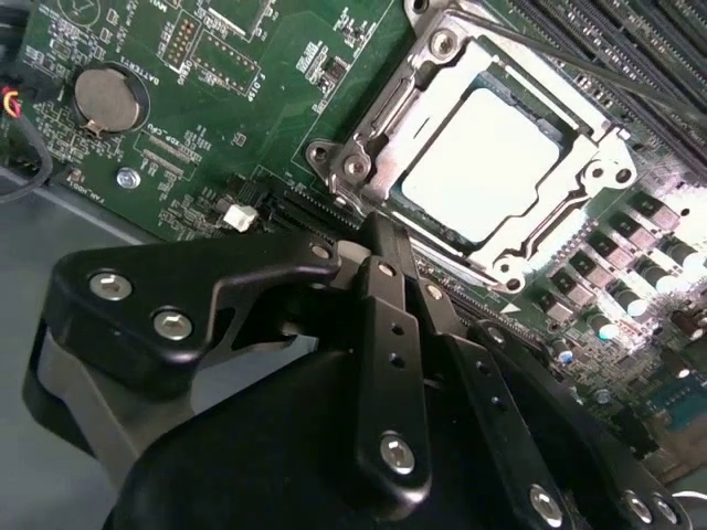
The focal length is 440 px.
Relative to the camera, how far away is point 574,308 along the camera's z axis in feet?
0.616

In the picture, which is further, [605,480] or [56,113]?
[56,113]

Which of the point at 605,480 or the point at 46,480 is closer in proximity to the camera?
the point at 605,480

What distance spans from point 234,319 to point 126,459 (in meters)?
0.036

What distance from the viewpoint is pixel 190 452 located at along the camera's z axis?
58mm

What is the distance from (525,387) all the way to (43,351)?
9.9cm

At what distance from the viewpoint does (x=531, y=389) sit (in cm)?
10.2

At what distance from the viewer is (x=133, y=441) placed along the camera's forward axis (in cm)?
6.2

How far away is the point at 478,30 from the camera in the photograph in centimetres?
13.4

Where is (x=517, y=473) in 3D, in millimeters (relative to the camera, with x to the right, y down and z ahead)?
(26, 33, 69)

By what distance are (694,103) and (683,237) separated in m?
0.054

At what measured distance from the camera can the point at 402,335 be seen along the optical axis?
3.62 inches

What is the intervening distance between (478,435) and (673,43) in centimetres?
14.0

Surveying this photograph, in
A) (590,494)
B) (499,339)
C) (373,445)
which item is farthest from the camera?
(499,339)

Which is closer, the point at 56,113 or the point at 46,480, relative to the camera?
the point at 56,113

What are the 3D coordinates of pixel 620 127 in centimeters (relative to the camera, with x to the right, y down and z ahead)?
(9.2, -4.6, 14.8)

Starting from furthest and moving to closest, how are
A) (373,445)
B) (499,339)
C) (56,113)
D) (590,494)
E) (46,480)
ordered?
1. (46,480)
2. (56,113)
3. (499,339)
4. (590,494)
5. (373,445)

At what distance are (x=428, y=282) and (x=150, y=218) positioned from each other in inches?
4.31

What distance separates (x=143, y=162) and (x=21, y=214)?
42 mm

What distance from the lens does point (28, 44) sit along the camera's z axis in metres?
0.138

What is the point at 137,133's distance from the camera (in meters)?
0.152

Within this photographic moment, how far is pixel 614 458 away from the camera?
87 millimetres

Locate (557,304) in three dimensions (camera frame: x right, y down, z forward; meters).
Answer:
(0.084, 0.017, 0.179)
